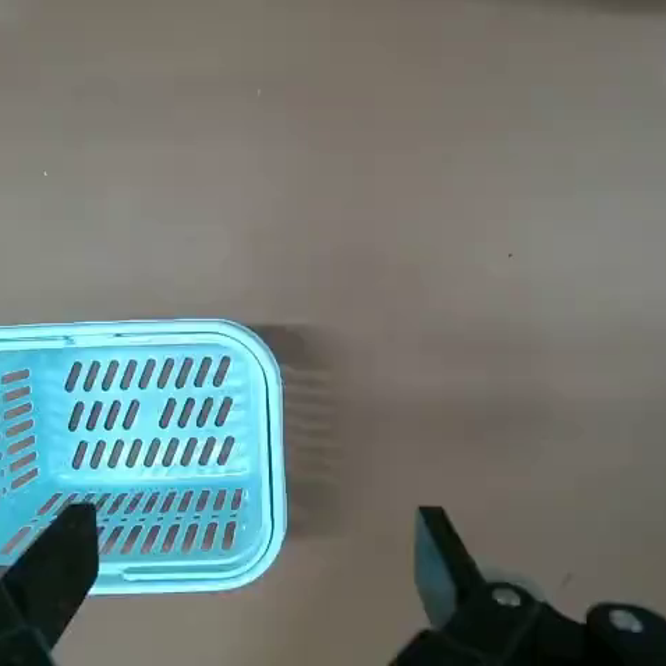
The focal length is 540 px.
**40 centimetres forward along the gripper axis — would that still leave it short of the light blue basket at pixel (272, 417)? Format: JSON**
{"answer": false}

